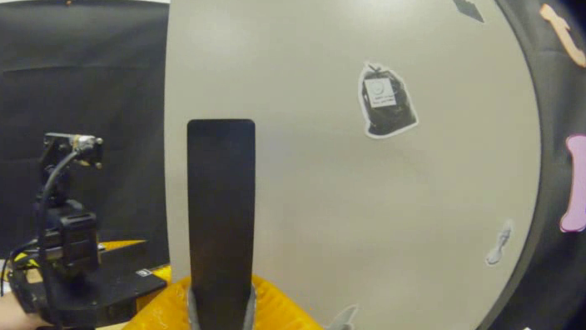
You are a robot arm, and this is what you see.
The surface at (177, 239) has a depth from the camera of 14 centimeters.
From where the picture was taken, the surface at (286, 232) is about 15 centimeters away.
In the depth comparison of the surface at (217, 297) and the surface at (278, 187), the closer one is the surface at (217, 297).
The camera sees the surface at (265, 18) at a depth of 15 centimeters.
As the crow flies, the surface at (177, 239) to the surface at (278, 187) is 7 centimeters.
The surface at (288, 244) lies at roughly 15 centimeters from the camera.
